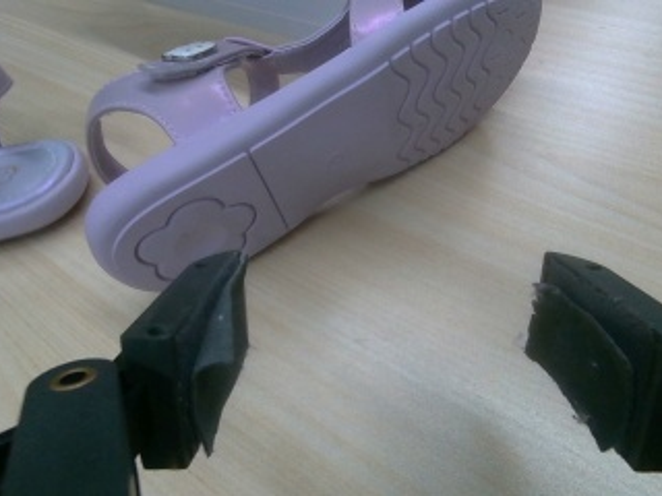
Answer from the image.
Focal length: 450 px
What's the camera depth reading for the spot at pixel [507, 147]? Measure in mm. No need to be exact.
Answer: 189
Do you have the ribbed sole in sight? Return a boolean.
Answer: true
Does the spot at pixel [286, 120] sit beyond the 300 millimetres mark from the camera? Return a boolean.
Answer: false
